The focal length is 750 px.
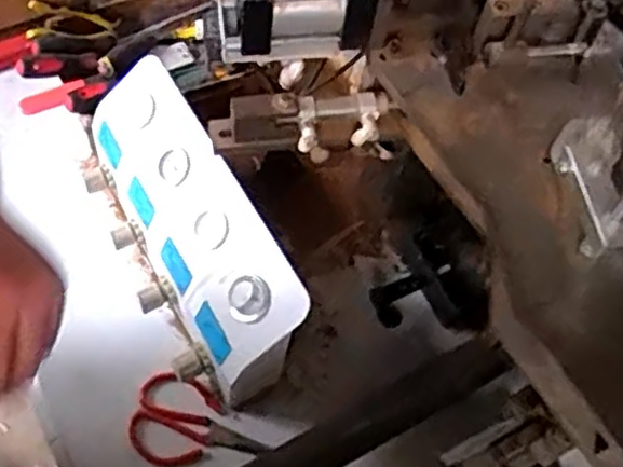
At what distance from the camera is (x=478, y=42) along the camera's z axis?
2.302 ft

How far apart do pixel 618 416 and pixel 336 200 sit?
48.7 centimetres

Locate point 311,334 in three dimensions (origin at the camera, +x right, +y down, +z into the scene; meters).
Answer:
(-0.002, 0.120, 0.914)

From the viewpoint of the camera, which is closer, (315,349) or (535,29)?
(535,29)

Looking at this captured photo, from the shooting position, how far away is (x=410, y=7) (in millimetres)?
695

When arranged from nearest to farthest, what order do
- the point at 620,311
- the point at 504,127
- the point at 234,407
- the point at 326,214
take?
the point at 620,311 → the point at 504,127 → the point at 234,407 → the point at 326,214

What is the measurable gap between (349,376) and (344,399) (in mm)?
28

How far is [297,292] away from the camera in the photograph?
741 mm

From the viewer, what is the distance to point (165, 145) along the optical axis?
0.84 m

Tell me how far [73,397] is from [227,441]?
0.18m

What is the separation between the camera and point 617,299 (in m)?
0.61

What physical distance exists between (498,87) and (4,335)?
49.1 centimetres

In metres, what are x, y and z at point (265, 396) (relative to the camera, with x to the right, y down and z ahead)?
(-0.055, 0.184, 0.871)

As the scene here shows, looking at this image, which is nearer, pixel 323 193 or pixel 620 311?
pixel 620 311

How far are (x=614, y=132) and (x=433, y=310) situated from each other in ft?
1.17

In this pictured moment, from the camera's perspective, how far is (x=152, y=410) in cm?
84.2

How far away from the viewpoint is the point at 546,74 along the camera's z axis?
701 mm

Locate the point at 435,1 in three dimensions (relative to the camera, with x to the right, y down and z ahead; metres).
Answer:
(0.115, -0.216, 0.690)

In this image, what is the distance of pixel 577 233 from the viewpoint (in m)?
0.62

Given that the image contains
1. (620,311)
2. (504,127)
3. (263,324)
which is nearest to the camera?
(620,311)

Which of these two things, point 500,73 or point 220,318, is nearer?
point 500,73

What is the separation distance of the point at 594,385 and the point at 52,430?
0.55m

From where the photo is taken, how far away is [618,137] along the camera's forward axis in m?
0.63
